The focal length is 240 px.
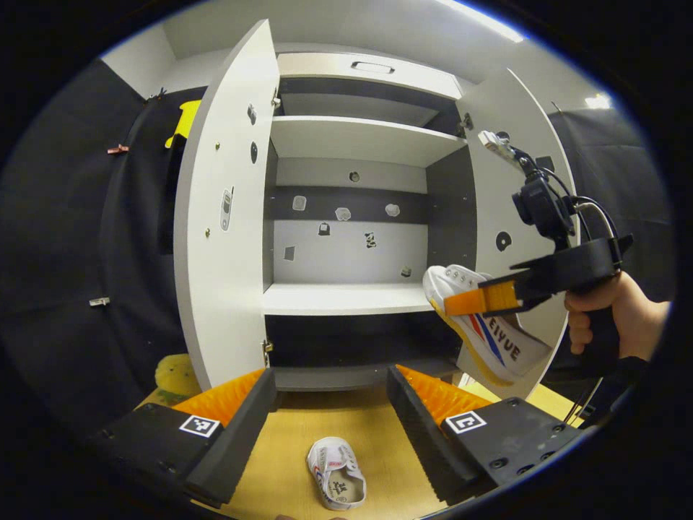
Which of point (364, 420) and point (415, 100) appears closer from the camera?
point (364, 420)

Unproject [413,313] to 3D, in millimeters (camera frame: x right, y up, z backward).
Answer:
(228, -200, -733)

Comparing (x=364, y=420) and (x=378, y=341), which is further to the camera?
(x=378, y=341)

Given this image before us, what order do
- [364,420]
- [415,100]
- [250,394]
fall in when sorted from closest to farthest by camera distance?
[250,394] < [364,420] < [415,100]

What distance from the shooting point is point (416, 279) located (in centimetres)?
75.0

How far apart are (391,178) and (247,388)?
74.9cm

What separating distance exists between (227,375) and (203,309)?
0.330 ft

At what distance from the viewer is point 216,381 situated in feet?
0.556

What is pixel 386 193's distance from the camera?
2.333ft

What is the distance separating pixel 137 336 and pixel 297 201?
91.9 centimetres

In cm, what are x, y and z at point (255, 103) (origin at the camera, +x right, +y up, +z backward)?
(-13.0, 27.3, -25.4)

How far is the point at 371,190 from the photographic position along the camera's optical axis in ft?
2.309

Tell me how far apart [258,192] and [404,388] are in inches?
14.62

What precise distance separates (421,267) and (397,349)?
0.319 metres

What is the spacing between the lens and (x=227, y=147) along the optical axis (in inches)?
7.73

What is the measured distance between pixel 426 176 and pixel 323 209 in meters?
0.380

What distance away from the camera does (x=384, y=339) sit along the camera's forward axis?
25.87 inches

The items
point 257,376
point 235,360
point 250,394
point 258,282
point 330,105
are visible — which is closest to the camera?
point 250,394

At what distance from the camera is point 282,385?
40.4 cm

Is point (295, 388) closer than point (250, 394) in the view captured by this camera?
No

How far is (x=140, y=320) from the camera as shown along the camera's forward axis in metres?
0.624

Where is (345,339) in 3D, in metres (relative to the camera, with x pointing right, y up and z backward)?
(0.000, -0.271, -0.654)

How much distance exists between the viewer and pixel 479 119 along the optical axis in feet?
1.234
